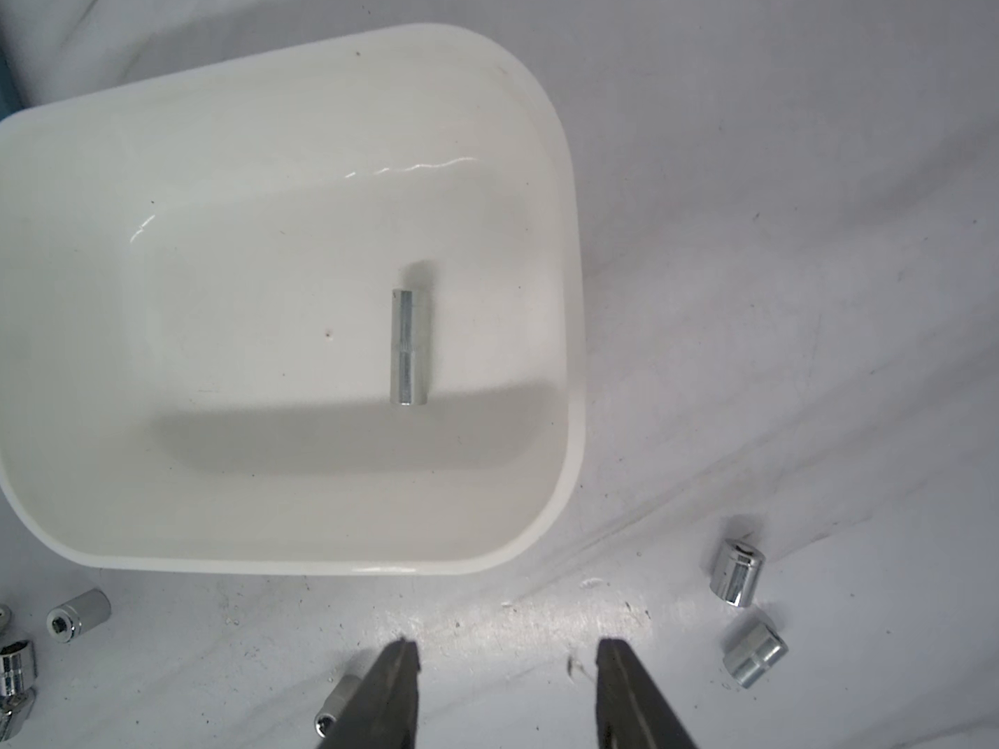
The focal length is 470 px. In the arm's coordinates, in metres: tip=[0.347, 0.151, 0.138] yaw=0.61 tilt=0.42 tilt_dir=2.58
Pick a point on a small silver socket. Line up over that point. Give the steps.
Small silver socket: pixel (18, 652)
Where the gripper would land: (542, 548)
Error right in the picture ≈ -0.322 m
Error up in the picture ≈ -0.109 m
Picture right, in the arm's axes = (cos(yaw), sin(yaw)) = (cos(0.61), sin(0.61)) = (0.820, 0.573)
Picture up, in the arm's axes = (-sin(yaw), cos(yaw)) = (-0.573, 0.820)
Move = error right × picture right + error up × picture up = -0.322 × (0.820, 0.573) + (-0.109) × (-0.573, 0.820) = (-0.202, -0.274) m
Goal = tip + move = (0.347, 0.151) + (-0.202, -0.274) = (0.145, -0.123) m
Length of the move = √((-0.202)² + (-0.274)²) = 0.340 m
Lined up before moving (within 0.02 m)? 0.340 ≥ 0.02, so no
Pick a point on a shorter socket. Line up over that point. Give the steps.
Shorter socket: pixel (84, 612)
Where the gripper would land: (542, 548)
Error right in the picture ≈ -0.265 m
Error up in the picture ≈ -0.077 m
Picture right, in the arm's axes = (cos(yaw), sin(yaw)) = (cos(0.61), sin(0.61)) = (0.820, 0.573)
Picture up, in the arm's axes = (-sin(yaw), cos(yaw)) = (-0.573, 0.820)
Move = error right × picture right + error up × picture up = -0.265 × (0.820, 0.573) + (-0.077) × (-0.573, 0.820) = (-0.173, -0.215) m
Goal = tip + move = (0.347, 0.151) + (-0.173, -0.215) = (0.174, -0.064) m
Length of the move = √((-0.173)² + (-0.215)²) = 0.276 m
Lined up before moving (within 0.02 m)? 0.276 ≥ 0.02, so no
